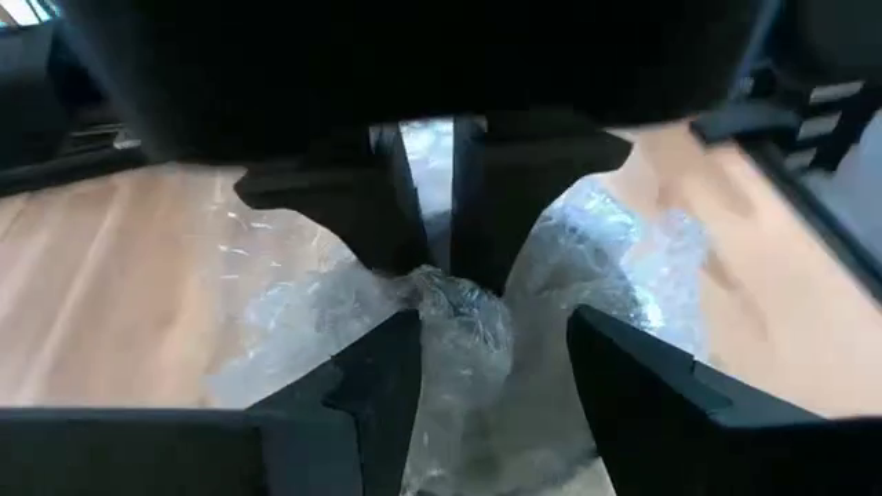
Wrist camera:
tool-frame planar fingertip move to the bubble-wrap sheet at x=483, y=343 (mm; positive means right and down):
(0, 7)
fingers to the bubble-wrap sheet forward along the gripper's pointing direction (mm):
6
